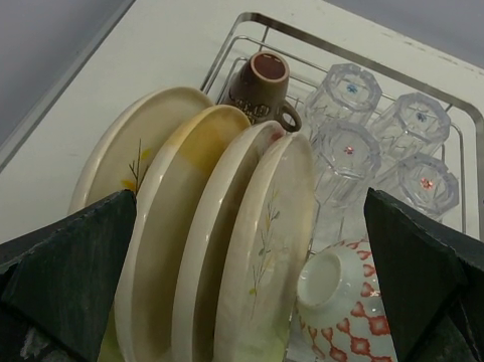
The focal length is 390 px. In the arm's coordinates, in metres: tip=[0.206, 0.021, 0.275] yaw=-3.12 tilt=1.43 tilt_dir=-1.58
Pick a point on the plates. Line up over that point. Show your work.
Plates: at (242, 241)
Where the gripper would land: (217, 273)
Offset right in the picture ≈ 0.010 m
Offset up in the picture ≈ 0.015 m
Picture right, in the arm's axes = (cos(yaw), sin(yaw)) = (cos(-3.12), sin(-3.12)) = (-1.000, -0.022)
Picture up, in the arm's axes = (-sin(yaw), cos(yaw)) = (0.022, -1.000)
Move = offset right · picture right + offset up · picture up = 0.010 · (-1.000, -0.022) + 0.015 · (0.022, -1.000) = (-0.010, -0.015) m
New position = tip + move = (0.206, 0.021) + (-0.010, -0.015) = (0.196, 0.006) m
Distance to move = √((-0.010)² + (-0.015)²) = 0.018 m
Lined up before moving (within 0.02 m)? 0.018 < 0.02, so yes
